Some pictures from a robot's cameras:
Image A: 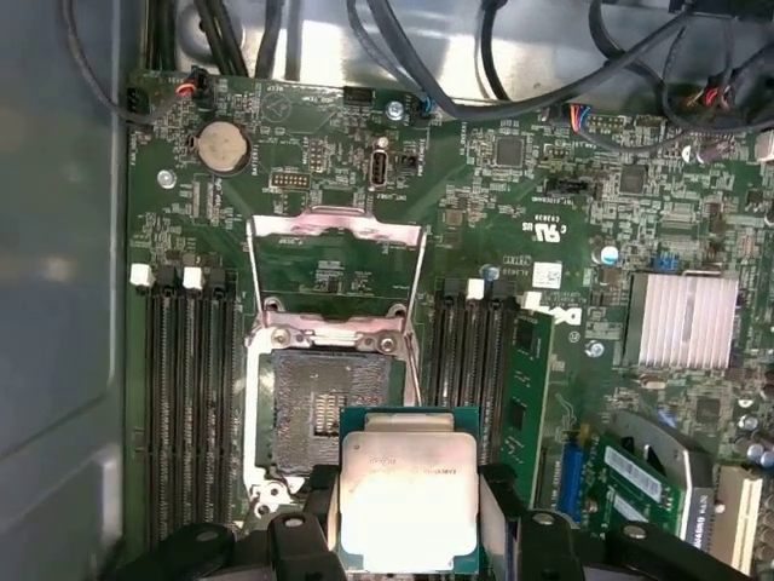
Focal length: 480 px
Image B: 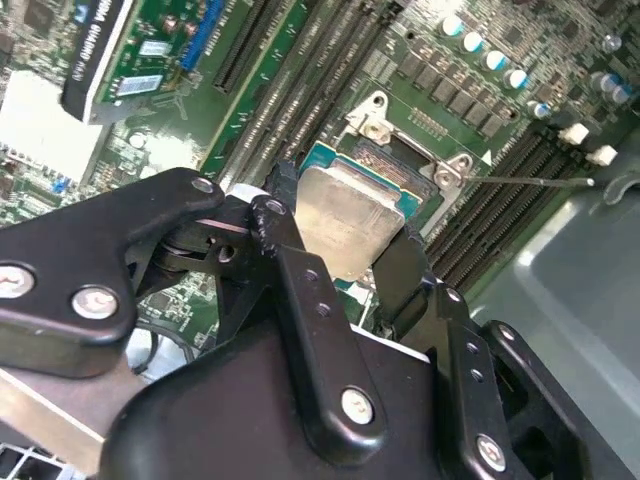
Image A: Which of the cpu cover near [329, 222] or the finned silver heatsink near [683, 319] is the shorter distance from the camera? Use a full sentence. Between the cpu cover near [329, 222] and the finned silver heatsink near [683, 319], the lens is nearest to the cpu cover.
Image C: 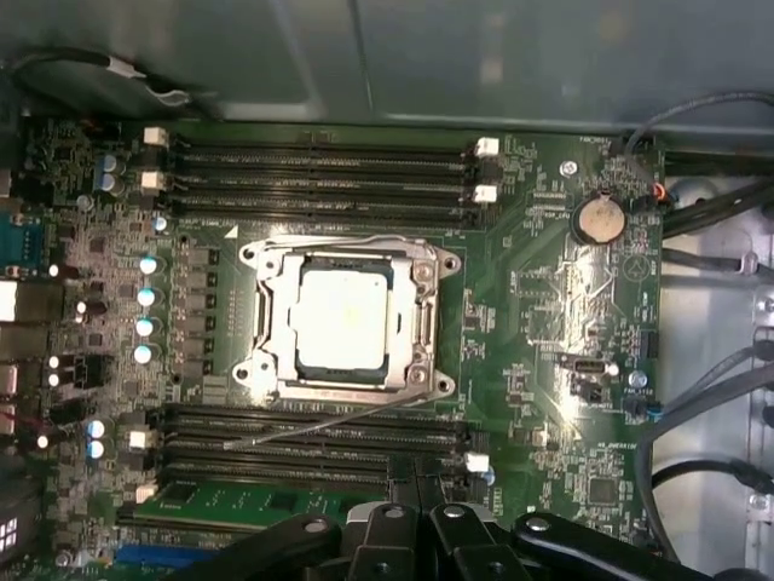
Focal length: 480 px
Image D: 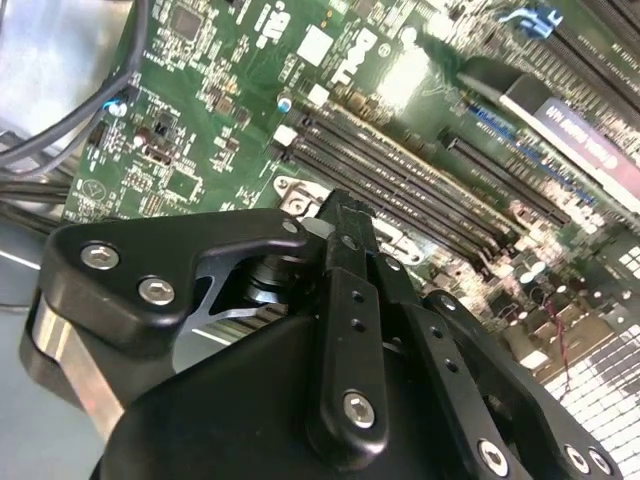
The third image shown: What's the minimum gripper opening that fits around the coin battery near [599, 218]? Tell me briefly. In reality, the coin battery near [599, 218] is 1.0 inches wide.
